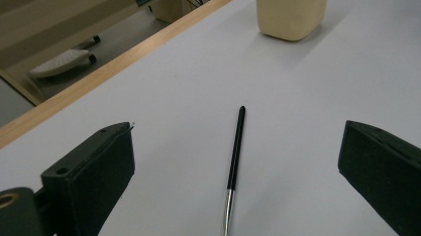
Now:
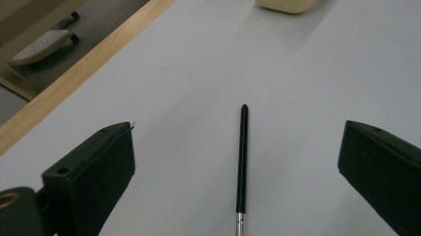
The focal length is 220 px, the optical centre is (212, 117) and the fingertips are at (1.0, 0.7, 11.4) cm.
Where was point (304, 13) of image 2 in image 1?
[300, 41]
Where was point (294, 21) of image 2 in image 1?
[291, 47]
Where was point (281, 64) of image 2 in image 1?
[277, 77]
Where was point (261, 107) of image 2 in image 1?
[259, 109]
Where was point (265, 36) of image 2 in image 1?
[265, 57]
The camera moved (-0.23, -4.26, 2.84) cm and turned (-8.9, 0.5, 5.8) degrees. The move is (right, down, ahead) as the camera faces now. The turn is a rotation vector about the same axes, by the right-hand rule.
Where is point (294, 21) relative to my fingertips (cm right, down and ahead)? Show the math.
Same point in image 1: (291, 47)
Lens distortion: small
Corrected for the turn = (291, 47) rotated by (8.9, -0.5, -5.8) degrees = (284, -1)
Disparity in y = -1 − 21 = -22 px
Pixels from centre = -1 − 117 = -118 px
Depth = (focal length × move down − pixels from centre × move ahead) / disparity = (220 × (-4.26) − (-118) × 2.84) / (-22) = (-937.2 − (-335.12)) / (-22) = -602.08 / (-22) = 27.4 cm
Right of the camera = (x − centre x) × depth / focal length = (294 − 212) × 27.4 / 220 = 10.2 cm
Down from the camera = (y − centre y) × depth / focal length = (21 − 117) × 27.4 / 220 = -12.0 cm
From the fingertips = (right, down, depth) − fingertips = (10.2, -12.0, 27.4) − (1.0, 0.7, 11.4) = (9.2, -12.7, 16.0) cm
Is that point where the fingertips would close? no
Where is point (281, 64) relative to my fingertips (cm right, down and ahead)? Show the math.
Same point in image 1: (277, 77)
Lens distortion: small
Corrected for the turn = (277, 77) rotated by (8.9, -0.5, -5.8) degrees = (271, 34)
Disparity in y = 34 − 64 = -30 px
Pixels from centre = 34 − 117 = -83 px
Depth = (focal length × move down − pixels from centre × move ahead) / disparity = (220 × (-4.26) − (-83) × 2.84) / (-30) = (-937.2 − (-235.72)) / (-30) = -701.48 / (-30) = 23.4 cm
Right of the camera = (x − centre x) × depth / focal length = (281 − 212) × 23.4 / 220 = 7.3 cm
Down from the camera = (y − centre y) × depth / focal length = (64 − 117) × 23.4 / 220 = -5.6 cm
From the fingertips = (right, down, depth) − fingertips = (7.3, -5.6, 23.4) − (1.0, 0.7, 11.4) = (6.3, -6.3, 12.0) cm
Is that point where the fingertips would close? no
